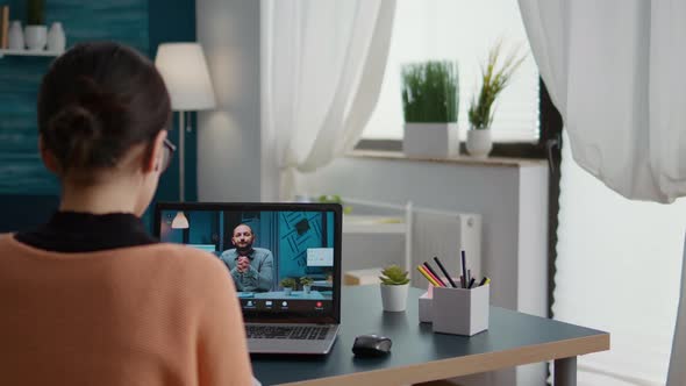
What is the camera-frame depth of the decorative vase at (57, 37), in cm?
518.8
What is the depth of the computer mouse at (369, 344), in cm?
193.8
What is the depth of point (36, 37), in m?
5.121
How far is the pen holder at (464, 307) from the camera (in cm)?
213.7
